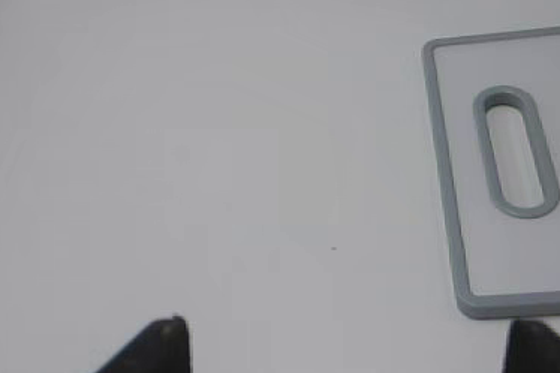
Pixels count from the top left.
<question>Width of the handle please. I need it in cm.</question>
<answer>4.2 centimetres</answer>
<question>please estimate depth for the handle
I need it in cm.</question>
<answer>49.1 centimetres</answer>
